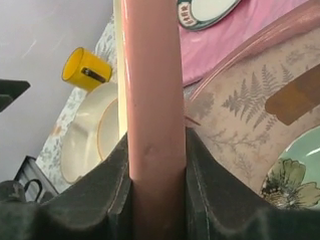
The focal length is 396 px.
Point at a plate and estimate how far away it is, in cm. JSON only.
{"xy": [146, 20], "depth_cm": 9.6}
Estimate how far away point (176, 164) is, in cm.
9.6
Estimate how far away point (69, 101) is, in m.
1.065
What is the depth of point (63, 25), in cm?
107.5
